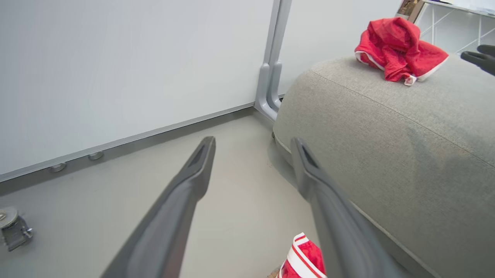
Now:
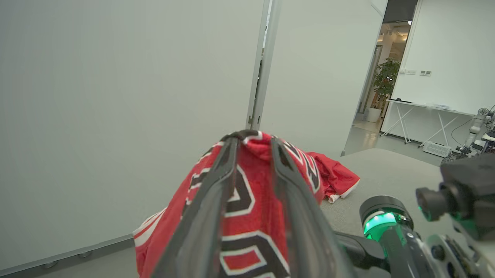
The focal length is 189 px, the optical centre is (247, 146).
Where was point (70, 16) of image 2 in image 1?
out of view
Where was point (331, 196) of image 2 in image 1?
[410, 76]
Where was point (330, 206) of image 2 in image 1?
[405, 90]
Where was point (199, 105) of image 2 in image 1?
out of view
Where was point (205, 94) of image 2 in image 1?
out of view
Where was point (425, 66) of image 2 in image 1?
out of view
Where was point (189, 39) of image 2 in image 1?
out of view
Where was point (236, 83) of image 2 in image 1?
out of view
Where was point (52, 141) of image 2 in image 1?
out of view
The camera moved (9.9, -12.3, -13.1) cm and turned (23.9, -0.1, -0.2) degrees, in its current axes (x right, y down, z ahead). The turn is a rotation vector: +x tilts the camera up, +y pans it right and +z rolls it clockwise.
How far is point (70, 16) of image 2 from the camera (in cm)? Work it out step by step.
In image 1: out of view, so can't triangulate
Depth ≈ 40.3 cm
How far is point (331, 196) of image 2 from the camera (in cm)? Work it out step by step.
In image 1: (410, 76)
Lens distortion: too large to triangulate
Depth ≈ 53.9 cm
